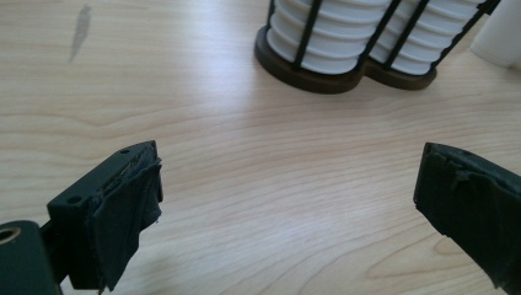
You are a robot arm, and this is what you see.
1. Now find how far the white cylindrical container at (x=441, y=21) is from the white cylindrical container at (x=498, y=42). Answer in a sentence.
The direct distance between the white cylindrical container at (x=498, y=42) and the white cylindrical container at (x=441, y=21) works out to 218 mm.
